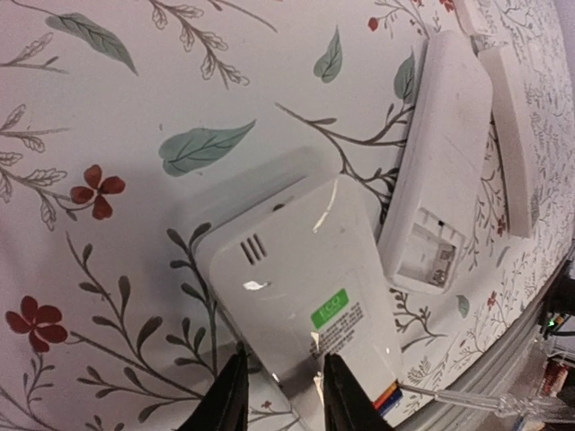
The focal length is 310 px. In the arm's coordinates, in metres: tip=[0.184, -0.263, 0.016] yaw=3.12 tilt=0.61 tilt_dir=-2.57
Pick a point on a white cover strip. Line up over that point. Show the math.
White cover strip: at (512, 135)
Going straight down, the gripper lands at: (286, 366)
Offset right in the picture: about 0.179 m
Offset up in the picture: about 0.096 m
Picture right, in the arm's axes = (cos(yaw), sin(yaw)) = (cos(3.12), sin(3.12)) = (-1.000, 0.022)
Picture up, in the arm's axes = (-sin(yaw), cos(yaw)) = (-0.022, -1.000)
Move = offset right * picture right + offset up * picture up = 0.179 * (-1.000, 0.022) + 0.096 * (-0.022, -1.000) = (-0.181, -0.092) m
Goal = tip + move = (0.184, -0.263) + (-0.181, -0.092) = (0.003, -0.355) m
Length of the move = sqrt((-0.181)^2 + (-0.092)^2) = 0.203 m
Lined up before the move (within 0.02 m)? 0.203 >= 0.02, so no
